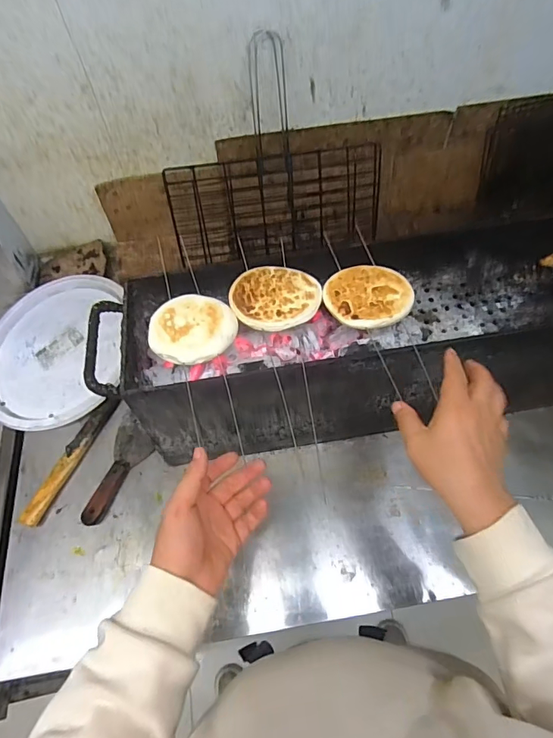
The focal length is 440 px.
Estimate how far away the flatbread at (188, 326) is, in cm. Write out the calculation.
Edge pixels: (148, 330), (238, 330)
Physical size ≈ 11.5 cm
Size in pixels = 238 - 148 = 90 px
Depth = focal length · physical size / size in pixels = 440 · 11.5 / 90 = 56.2 cm
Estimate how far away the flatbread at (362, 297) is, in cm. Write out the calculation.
Edge pixels: (322, 297), (414, 297)
Physical size ≈ 12.0 cm
Size in pixels = 414 - 322 = 92 px
Depth = focal length · physical size / size in pixels = 440 · 12.0 / 92 = 57.4 cm
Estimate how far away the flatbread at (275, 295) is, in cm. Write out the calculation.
Edge pixels: (228, 299), (322, 299)
Physical size ≈ 12.2 cm
Size in pixels = 322 - 228 = 94 px
Depth = focal length · physical size / size in pixels = 440 · 12.2 / 94 = 57.1 cm
